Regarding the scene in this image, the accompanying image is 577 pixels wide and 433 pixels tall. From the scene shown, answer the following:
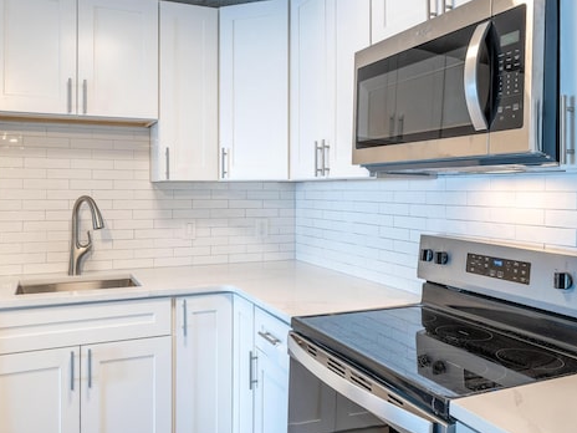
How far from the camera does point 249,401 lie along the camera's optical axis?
2223mm

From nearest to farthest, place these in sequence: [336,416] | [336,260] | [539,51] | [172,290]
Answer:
[539,51], [336,416], [172,290], [336,260]

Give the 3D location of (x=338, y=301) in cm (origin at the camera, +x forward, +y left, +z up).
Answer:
(203, -19, -32)

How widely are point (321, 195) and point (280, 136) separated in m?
0.50

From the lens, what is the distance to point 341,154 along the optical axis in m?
2.12

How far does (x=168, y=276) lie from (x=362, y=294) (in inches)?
37.6

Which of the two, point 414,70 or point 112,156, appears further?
point 112,156

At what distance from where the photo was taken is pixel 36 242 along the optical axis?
2.63 metres

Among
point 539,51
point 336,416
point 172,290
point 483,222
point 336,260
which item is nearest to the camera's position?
point 539,51

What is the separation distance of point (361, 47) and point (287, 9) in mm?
728

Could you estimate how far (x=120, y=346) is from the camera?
2.21 m

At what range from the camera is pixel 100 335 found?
217 cm

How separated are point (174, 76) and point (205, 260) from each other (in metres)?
1.00

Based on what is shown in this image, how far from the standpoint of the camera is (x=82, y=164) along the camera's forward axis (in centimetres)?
271

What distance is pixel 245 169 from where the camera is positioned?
8.62ft

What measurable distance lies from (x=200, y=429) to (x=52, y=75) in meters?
1.67

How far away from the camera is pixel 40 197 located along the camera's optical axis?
8.62 ft

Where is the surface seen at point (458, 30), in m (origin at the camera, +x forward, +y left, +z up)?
(1.40, -0.44, 0.48)

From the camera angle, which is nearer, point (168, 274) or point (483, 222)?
point (483, 222)

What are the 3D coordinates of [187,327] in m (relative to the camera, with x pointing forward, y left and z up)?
(2.31, 0.43, -0.47)

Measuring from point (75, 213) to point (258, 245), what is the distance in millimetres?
993

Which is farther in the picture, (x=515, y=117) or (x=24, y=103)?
(x=24, y=103)

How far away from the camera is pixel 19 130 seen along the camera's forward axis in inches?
101
